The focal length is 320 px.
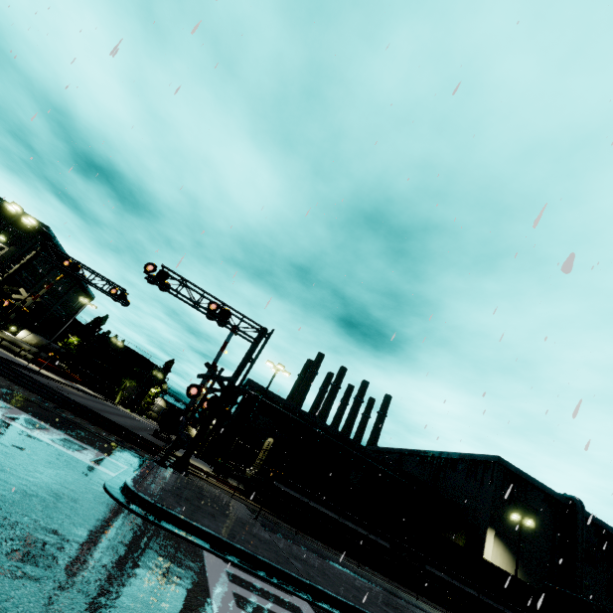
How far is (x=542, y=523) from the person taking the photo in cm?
3784

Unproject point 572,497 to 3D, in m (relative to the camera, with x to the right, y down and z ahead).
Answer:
(33.66, 24.32, 39.56)

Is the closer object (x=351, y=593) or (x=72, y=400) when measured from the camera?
(x=351, y=593)

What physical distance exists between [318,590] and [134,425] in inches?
1431

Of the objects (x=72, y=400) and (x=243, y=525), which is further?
(x=72, y=400)

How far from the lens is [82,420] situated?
1655 cm

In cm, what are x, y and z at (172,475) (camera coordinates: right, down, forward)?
(-570, 724, 1347)

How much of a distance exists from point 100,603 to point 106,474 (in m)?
6.77

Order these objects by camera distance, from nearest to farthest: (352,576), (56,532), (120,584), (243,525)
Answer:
(120,584) < (56,532) < (243,525) < (352,576)

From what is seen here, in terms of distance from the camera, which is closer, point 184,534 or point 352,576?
point 184,534

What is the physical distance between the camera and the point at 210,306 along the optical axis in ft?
61.4

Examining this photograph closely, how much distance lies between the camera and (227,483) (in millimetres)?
23507

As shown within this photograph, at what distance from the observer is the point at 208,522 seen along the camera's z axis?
8.71m

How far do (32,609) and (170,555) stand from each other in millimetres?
3462

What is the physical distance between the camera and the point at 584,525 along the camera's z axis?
123 feet

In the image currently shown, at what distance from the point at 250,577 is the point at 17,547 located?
518 cm

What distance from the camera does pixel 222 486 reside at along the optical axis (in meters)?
19.1

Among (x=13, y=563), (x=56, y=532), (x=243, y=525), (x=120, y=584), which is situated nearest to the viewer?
(x=13, y=563)

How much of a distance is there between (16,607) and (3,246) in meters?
51.8

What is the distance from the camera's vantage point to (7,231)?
40804 mm

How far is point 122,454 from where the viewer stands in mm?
13871

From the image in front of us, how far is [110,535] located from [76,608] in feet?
8.10

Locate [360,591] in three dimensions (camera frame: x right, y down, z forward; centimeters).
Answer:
(181, 967, 1059)
